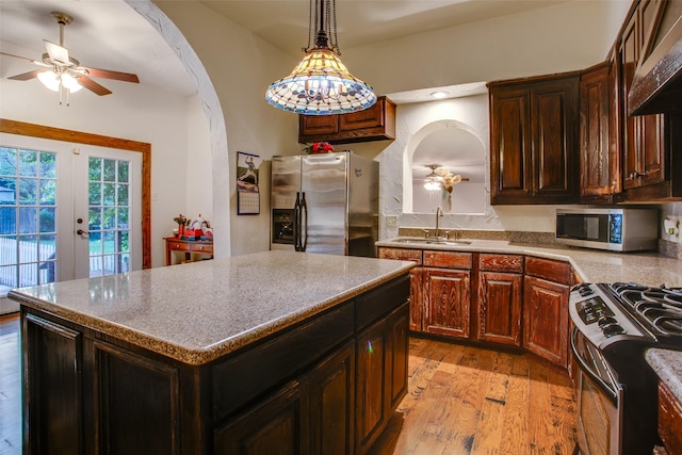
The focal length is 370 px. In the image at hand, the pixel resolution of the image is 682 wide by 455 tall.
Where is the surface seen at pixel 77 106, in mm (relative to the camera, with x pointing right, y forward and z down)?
(-3203, 4457, -1476)

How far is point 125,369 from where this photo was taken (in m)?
1.02

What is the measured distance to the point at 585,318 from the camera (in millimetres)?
1223

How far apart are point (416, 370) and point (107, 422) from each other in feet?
6.87

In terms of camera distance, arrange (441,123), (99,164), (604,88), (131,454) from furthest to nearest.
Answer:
(99,164) → (441,123) → (604,88) → (131,454)

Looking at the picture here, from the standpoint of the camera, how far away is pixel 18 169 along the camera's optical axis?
4066 millimetres

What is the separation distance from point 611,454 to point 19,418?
2.78 metres

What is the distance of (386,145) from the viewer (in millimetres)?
3980

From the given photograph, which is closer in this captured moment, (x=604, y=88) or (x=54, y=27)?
(x=604, y=88)

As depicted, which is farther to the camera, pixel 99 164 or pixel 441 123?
pixel 99 164

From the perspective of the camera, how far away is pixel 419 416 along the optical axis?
82.9 inches

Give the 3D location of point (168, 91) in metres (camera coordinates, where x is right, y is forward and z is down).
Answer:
(-2.51, 5.36, -1.99)

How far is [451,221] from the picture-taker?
3.73 metres

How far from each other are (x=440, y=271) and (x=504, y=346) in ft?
2.64

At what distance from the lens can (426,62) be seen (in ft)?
11.9

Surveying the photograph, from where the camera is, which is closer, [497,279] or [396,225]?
[497,279]

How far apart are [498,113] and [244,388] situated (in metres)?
3.06

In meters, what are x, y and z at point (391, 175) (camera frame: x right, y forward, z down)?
(0.55, 3.96, -0.56)

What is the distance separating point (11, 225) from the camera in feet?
13.3

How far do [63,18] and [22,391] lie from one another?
3.37 metres

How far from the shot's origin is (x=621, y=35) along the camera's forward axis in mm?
2117

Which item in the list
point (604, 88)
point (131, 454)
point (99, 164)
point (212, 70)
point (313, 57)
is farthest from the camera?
point (99, 164)

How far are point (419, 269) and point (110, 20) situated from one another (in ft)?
11.8
